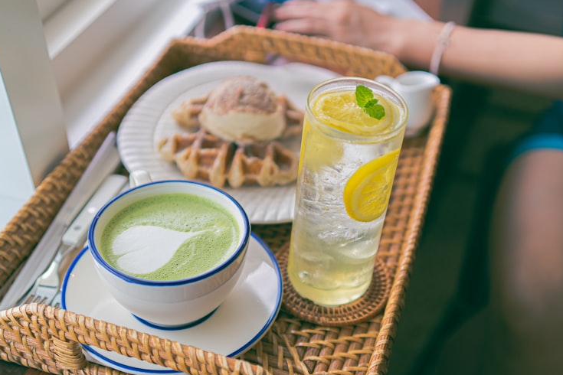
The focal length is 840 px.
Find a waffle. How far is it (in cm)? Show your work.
Pixel: (229, 159)
Opposite edges: (157, 148), (296, 170)
Size in pixels = √((296 - 157)² + (170 - 148)²) = 141 px
Physical size ≈ 11.4 cm
Depth = focal length · physical size / size in pixels = 840 · 11.4 / 141 = 67.9 cm
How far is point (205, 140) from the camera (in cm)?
70.5
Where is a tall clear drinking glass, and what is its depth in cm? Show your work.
Pixel: (343, 187)
Opposite edges: (323, 304), (361, 79)
Size in pixels = √((361 - 323)² + (304 - 79)²) = 228 px
Physical size ≈ 15.0 cm
Depth = focal length · physical size / size in pixels = 840 · 15.0 / 228 = 55.3 cm
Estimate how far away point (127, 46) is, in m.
0.932
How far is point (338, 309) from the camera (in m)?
0.599
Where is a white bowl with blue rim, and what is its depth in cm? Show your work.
Pixel: (169, 291)
Opposite edges: (90, 233), (235, 283)
Size in pixels = √((235 - 90)² + (283 - 233)²) = 153 px
Physical size ≈ 9.5 cm
Depth = focal length · physical size / size in pixels = 840 · 9.5 / 153 = 52.2 cm
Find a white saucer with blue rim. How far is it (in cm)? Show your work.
Pixel: (204, 334)
Opposite edges: (63, 308), (279, 305)
Size in pixels = √((279 - 63)² + (308 - 305)²) = 216 px
Physical size ≈ 14.5 cm
Depth = focal length · physical size / size in pixels = 840 · 14.5 / 216 = 56.4 cm
